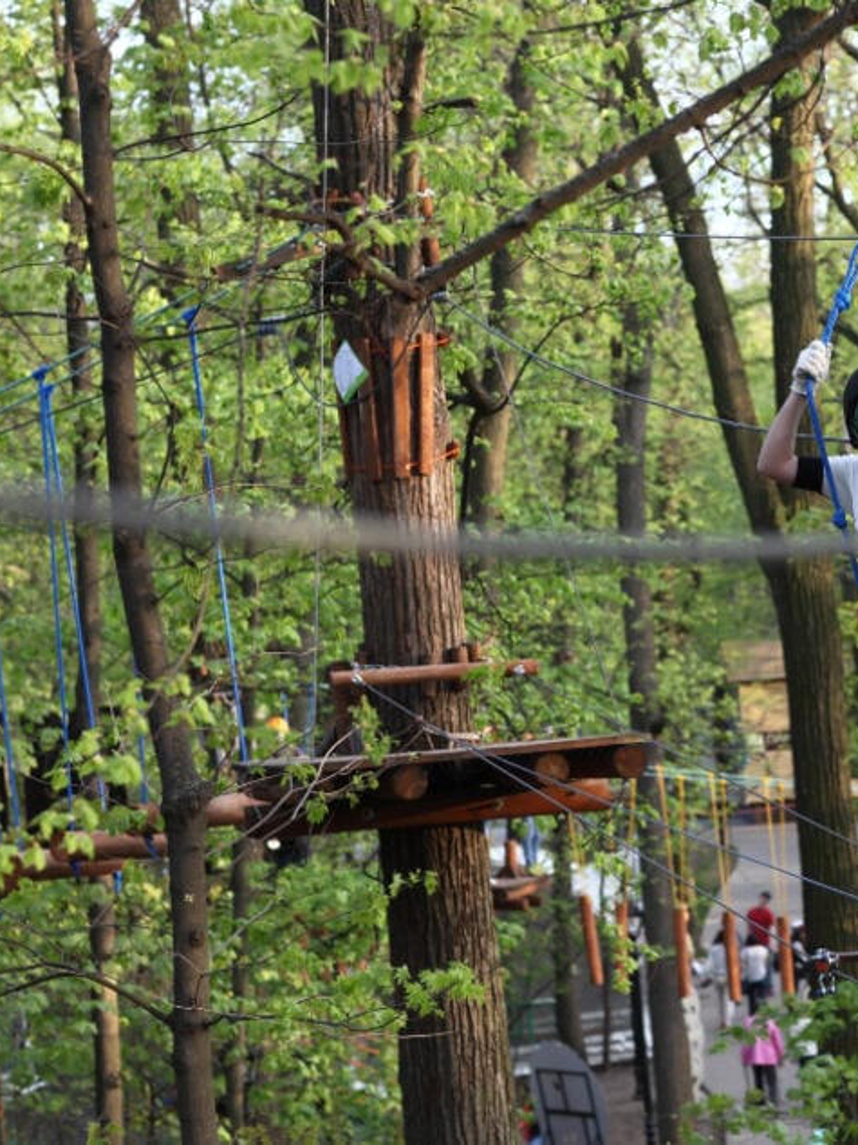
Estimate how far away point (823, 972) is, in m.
13.651
